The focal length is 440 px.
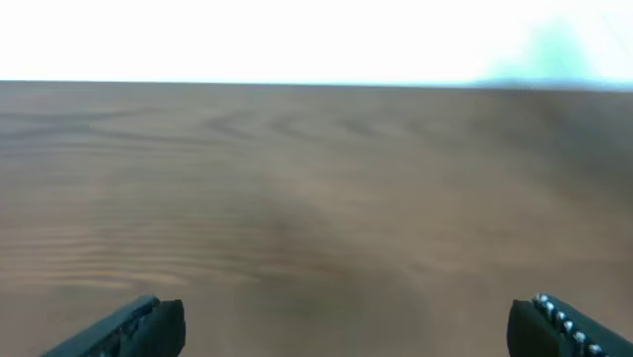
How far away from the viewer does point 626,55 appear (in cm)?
71.3

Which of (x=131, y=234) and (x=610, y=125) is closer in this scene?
(x=131, y=234)

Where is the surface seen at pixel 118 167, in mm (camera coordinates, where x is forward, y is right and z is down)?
(583, -256, -14)

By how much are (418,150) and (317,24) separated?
0.238 metres

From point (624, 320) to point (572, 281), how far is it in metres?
0.066

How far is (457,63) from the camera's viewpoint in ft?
2.299

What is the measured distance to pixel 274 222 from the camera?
537 mm

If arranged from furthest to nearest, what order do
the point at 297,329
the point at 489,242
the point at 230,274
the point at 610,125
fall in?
the point at 610,125 > the point at 489,242 > the point at 230,274 > the point at 297,329

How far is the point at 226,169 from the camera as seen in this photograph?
1.930 feet

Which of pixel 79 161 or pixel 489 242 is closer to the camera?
pixel 489 242

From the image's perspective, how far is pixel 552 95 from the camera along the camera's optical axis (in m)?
0.730

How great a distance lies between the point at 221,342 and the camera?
443 mm

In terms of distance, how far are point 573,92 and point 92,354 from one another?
85.1cm

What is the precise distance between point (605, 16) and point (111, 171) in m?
0.774

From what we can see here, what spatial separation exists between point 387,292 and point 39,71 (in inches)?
23.71

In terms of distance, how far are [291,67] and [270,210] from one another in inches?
10.14

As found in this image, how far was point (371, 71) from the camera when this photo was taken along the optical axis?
2.308 ft

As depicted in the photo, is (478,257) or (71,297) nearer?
(71,297)

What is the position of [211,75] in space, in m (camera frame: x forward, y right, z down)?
(0.693, -0.164, -0.162)

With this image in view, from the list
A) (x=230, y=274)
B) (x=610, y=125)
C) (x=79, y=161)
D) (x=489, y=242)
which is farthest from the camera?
(x=610, y=125)

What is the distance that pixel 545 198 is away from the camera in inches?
22.74

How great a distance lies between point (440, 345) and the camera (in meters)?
0.446

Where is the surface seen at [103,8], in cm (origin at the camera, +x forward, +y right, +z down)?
(60.4, -28.9, -23.1)
